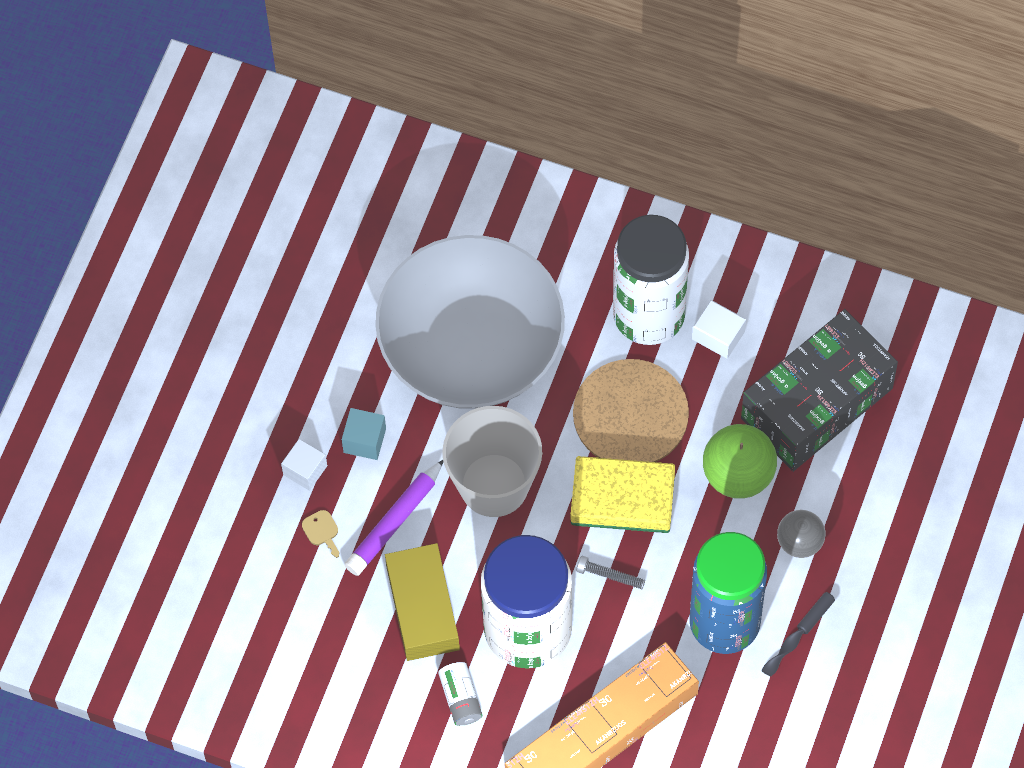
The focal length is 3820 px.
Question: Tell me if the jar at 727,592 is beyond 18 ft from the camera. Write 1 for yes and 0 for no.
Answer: 0

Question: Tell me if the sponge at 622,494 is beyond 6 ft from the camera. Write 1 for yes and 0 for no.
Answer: 1

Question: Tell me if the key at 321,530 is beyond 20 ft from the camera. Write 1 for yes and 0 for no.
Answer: 0

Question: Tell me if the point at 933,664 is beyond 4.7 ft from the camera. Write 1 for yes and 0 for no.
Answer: 1

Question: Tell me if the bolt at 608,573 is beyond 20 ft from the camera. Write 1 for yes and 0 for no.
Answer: 0

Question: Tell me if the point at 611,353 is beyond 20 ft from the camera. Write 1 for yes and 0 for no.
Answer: 0

